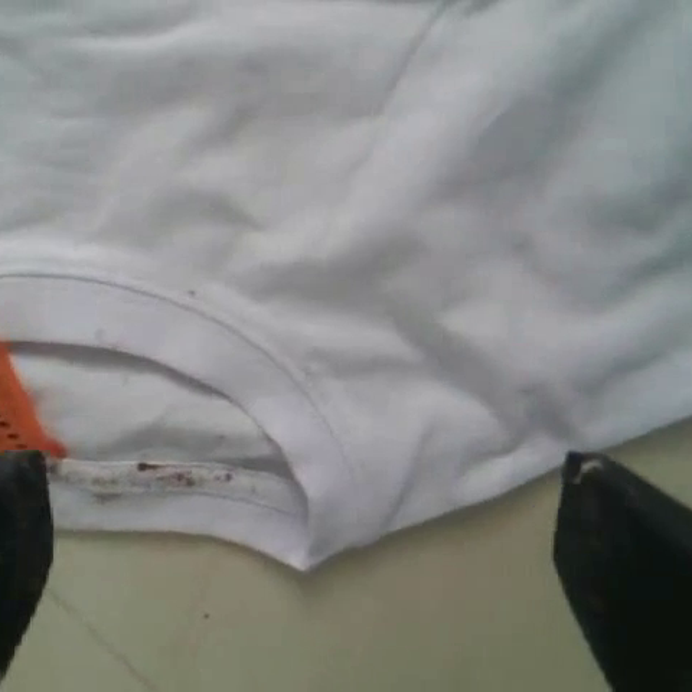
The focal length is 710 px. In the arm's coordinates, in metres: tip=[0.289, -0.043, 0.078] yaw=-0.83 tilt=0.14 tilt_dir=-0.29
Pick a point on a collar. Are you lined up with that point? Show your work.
Collar: at (205, 348)
Going straight down, the gripper lands at: (268, 329)
Error right in the image ~ -0.020 m
Error up in the image ~ -0.005 m
Image right, in the arm's axes = (cos(yaw), sin(yaw)) = (cos(-0.83), sin(-0.83)) = (0.675, -0.738)
Image up, in the arm's axes = (-sin(yaw), cos(yaw)) = (0.738, 0.675)
Move = error right * image right + error up * image up = -0.020 * (0.675, -0.738) + (-0.005) * (0.738, 0.675) = (-0.017, 0.011) m
New position = tip + move = (0.289, -0.043) + (-0.017, 0.011) = (0.272, -0.032) m
Length of the move = sqrt((-0.017)**2 + 0.011**2) = 0.02025 m
Lined up (within 0.02 m)? 0.02025 >= 0.02, so no
